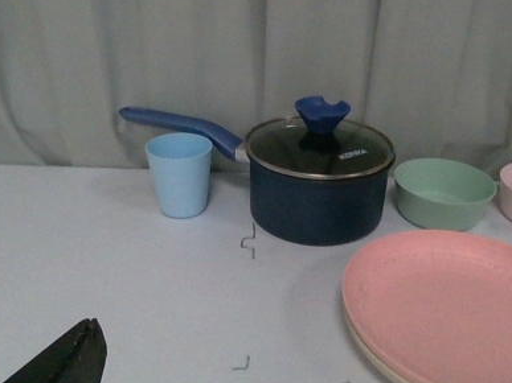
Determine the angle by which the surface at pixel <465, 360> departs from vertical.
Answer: 89 deg
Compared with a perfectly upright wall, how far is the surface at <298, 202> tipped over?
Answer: 7 deg
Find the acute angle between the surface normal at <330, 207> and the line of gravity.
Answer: 84 deg
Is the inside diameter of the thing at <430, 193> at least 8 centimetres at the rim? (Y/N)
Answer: Y
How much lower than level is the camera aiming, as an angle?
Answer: 28 deg
